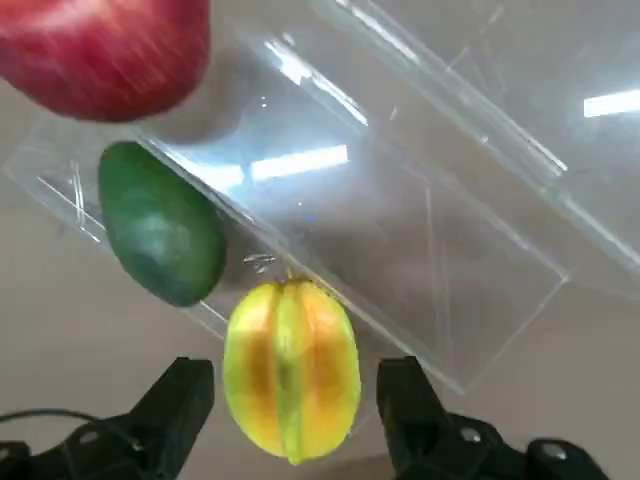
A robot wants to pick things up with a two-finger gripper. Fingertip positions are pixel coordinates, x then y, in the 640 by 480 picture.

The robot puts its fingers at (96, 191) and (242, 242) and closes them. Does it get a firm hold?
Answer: Yes

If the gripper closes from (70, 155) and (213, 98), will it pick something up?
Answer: No

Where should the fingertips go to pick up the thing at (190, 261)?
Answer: [[107, 253], [235, 189]]

